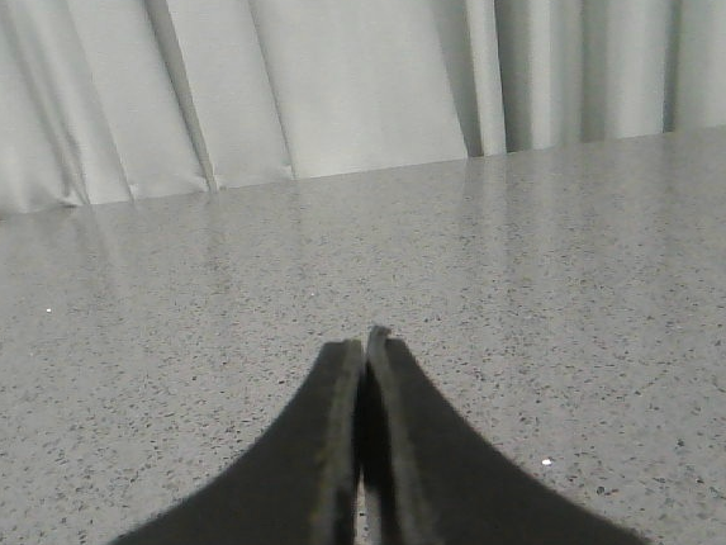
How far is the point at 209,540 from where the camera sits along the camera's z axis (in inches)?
2.37

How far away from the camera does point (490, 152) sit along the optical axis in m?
0.689

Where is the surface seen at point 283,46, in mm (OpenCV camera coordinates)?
(-84, -238, 643)

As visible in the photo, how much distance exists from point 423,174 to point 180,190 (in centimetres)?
27.1

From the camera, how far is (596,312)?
1.094 ft

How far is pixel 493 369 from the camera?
0.971ft

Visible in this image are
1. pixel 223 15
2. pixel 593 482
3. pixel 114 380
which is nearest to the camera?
pixel 593 482

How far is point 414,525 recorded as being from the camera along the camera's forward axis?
2.58 inches

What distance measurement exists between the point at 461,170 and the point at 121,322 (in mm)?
376

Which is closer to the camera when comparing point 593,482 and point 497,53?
point 593,482

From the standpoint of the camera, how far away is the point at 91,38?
613 millimetres

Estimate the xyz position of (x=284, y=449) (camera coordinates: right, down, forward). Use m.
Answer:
(-0.010, 0.022, 0.079)

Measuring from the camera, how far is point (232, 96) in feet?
2.101

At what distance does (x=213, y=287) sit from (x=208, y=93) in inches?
11.32

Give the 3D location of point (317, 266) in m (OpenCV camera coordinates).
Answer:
(-0.033, -0.004, 0.445)

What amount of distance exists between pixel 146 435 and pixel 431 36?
0.495 metres

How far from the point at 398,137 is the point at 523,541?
632mm

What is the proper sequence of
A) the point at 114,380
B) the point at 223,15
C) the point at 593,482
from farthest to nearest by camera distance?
the point at 223,15 → the point at 114,380 → the point at 593,482

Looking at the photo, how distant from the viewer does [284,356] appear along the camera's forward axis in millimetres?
333

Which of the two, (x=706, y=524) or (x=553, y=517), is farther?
(x=706, y=524)

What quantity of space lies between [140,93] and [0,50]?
145 mm

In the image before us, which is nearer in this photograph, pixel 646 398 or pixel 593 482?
pixel 593 482

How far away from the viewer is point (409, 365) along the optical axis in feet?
0.353
